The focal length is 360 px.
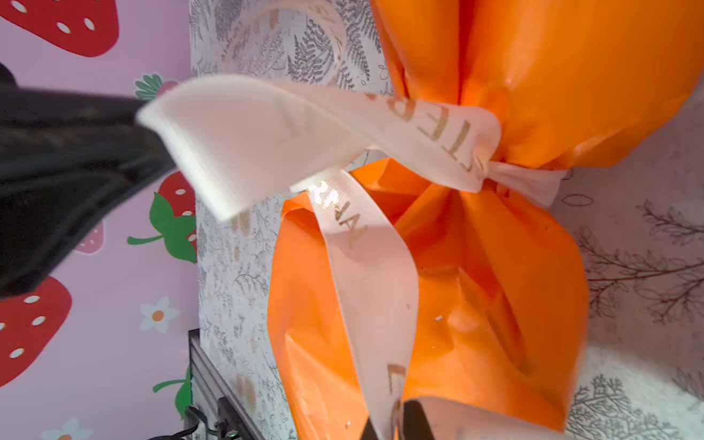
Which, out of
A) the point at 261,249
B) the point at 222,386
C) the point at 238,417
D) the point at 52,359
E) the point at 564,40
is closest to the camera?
the point at 564,40

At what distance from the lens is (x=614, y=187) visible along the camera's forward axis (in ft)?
0.388

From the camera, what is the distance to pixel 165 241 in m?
0.695

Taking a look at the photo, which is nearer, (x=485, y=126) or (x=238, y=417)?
(x=485, y=126)

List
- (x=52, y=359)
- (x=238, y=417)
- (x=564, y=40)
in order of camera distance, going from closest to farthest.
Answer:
(x=564, y=40) < (x=238, y=417) < (x=52, y=359)

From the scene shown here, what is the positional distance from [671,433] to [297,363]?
0.143 meters

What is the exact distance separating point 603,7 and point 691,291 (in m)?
0.088

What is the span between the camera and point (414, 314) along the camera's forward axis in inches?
3.89

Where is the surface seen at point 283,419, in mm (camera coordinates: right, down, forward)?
(-68, 191, 382)

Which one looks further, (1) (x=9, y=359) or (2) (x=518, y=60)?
(1) (x=9, y=359)

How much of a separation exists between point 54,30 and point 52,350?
457 millimetres

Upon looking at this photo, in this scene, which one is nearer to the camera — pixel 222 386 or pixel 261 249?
pixel 261 249

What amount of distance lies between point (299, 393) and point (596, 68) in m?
0.163

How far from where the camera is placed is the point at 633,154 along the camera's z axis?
0.113 m

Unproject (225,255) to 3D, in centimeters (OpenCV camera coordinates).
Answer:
(-16.8, 4.6, 51.9)

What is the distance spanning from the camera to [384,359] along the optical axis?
0.090m

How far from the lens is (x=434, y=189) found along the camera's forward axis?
114 millimetres

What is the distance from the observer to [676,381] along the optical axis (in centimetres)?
10.6

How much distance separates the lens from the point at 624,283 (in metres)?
0.117

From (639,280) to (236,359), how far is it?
0.492m

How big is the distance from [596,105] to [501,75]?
2.5cm

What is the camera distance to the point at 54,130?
73 millimetres

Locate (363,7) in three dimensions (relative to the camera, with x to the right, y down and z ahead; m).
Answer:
(0.009, -0.130, 0.236)
